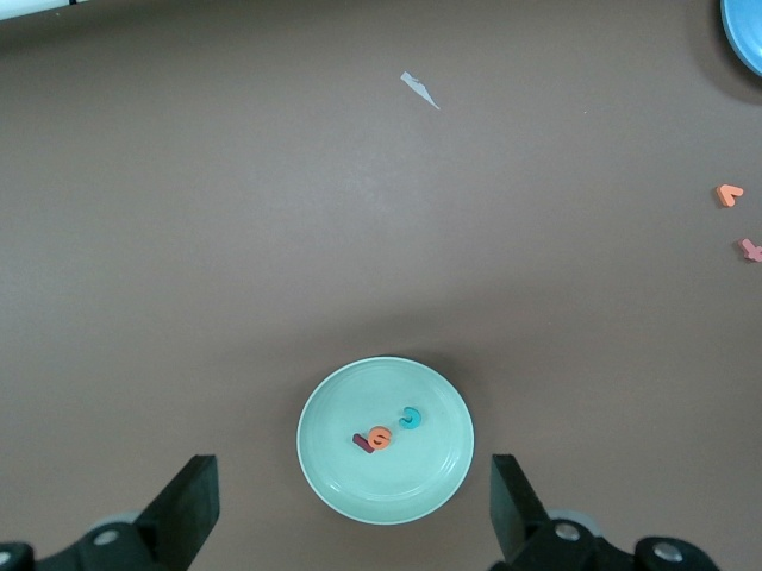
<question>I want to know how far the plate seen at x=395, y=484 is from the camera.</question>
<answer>53.6 cm</answer>
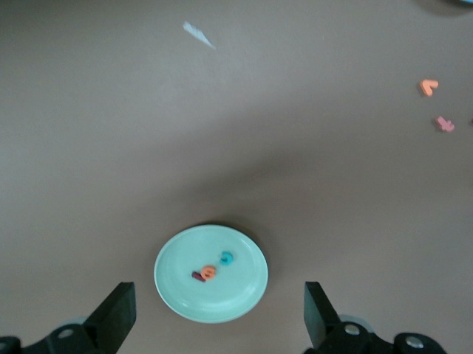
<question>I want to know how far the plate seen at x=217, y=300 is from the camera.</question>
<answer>53.4 cm</answer>
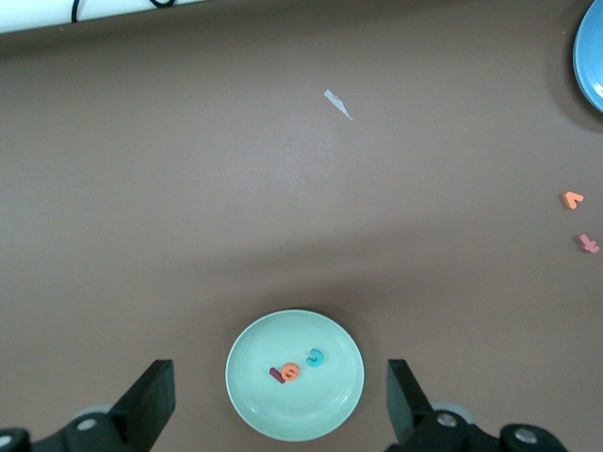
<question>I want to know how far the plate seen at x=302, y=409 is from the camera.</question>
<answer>54.1 cm</answer>
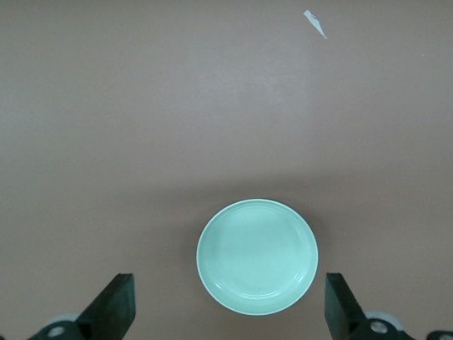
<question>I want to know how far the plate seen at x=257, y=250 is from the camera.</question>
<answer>54.2 cm</answer>
